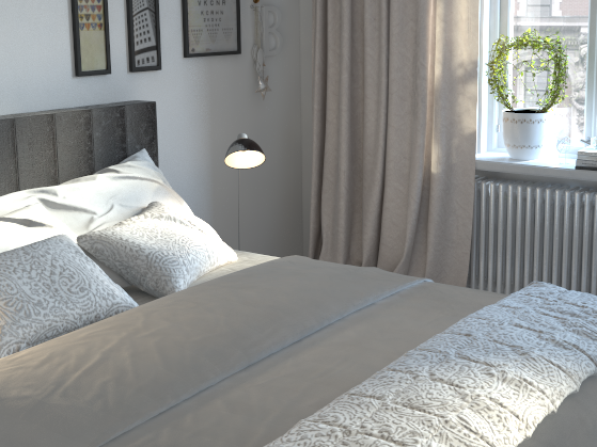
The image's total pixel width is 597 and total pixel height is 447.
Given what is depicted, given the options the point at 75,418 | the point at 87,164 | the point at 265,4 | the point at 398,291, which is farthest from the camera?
the point at 265,4

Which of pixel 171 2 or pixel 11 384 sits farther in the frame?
pixel 171 2

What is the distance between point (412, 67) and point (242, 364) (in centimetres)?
217

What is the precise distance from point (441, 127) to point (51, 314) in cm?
207

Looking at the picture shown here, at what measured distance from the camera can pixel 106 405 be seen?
6.85ft

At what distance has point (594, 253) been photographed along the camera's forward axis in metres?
3.89

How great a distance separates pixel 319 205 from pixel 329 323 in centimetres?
193

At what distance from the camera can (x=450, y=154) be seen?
412 cm

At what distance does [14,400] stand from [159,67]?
2.10 metres

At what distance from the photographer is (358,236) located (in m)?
4.48

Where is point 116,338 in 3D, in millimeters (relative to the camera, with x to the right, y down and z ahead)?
(-449, 286, 2409)

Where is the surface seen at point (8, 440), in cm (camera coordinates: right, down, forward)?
(-59, 44, 202)

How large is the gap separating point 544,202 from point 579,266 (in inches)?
12.3

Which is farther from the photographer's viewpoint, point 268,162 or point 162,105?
point 268,162

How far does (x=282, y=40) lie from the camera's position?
461 cm

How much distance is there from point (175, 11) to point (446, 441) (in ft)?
8.82

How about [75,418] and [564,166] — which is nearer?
[75,418]

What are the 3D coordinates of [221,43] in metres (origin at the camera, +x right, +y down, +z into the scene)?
(-0.35, -0.82, 4.28)

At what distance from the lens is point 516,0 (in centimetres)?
416

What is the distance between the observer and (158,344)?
7.73 ft

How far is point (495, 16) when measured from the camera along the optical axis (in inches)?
165

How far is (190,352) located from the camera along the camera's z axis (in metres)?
2.31

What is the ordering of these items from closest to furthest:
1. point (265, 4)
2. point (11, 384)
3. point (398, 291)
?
point (11, 384) < point (398, 291) < point (265, 4)
